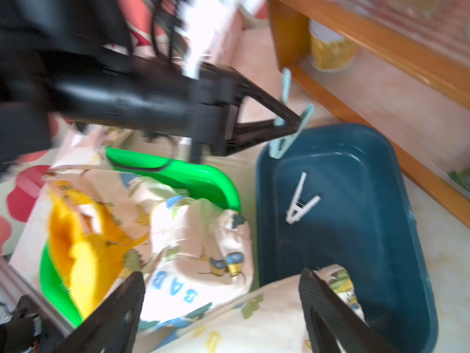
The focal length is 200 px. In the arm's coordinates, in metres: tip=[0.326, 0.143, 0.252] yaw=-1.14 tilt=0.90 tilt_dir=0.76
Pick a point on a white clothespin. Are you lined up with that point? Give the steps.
White clothespin: at (297, 211)
Where the gripper would land, going straight down: (279, 262)
Gap right in the image ≈ 0.034 m
Gap up in the image ≈ 0.070 m
Image right, in the arm's axes = (cos(yaw), sin(yaw)) = (cos(-1.14), sin(-1.14)) = (0.418, -0.909)
Image up, in the arm's axes = (-sin(yaw), cos(yaw)) = (0.909, 0.418)
Move = gap right × image right + gap up × image up = 0.034 × (0.418, -0.909) + 0.070 × (0.909, 0.418) = (0.078, -0.002) m
Goal = tip + move = (0.326, 0.143) + (0.078, -0.002) = (0.404, 0.141) m
Length of the move = √(0.078² + (-0.002)²) = 0.078 m
Lined up (within 0.02 m)? 0.078 ≥ 0.02, so no
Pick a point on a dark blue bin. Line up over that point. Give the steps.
Dark blue bin: at (357, 232)
Where the gripper would land, going straight down: (279, 262)
Gap right in the image ≈ 0.108 m
Gap up in the image ≈ 0.038 m
Image right, in the arm's axes = (cos(yaw), sin(yaw)) = (cos(-1.14), sin(-1.14)) = (0.418, -0.909)
Image up, in the arm's axes = (-sin(yaw), cos(yaw)) = (0.909, 0.418)
Move = gap right × image right + gap up × image up = 0.108 × (0.418, -0.909) + 0.038 × (0.909, 0.418) = (0.080, -0.082) m
Goal = tip + move = (0.326, 0.143) + (0.080, -0.082) = (0.406, 0.061) m
Length of the move = √(0.080² + (-0.082)²) = 0.115 m
Lined up already (within 0.02 m)? 0.115 ≥ 0.02, so no
